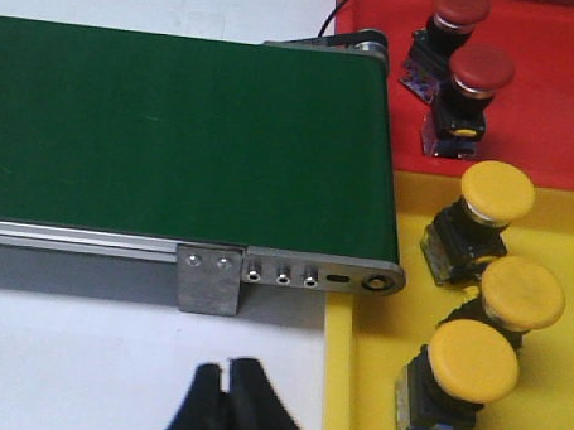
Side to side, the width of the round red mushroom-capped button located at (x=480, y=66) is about 37 millimetres.
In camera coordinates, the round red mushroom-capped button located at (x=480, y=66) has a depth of 374 millimetres.
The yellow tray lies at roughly 339 millimetres from the camera.
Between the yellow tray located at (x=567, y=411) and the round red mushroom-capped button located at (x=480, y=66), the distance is 203 millimetres.
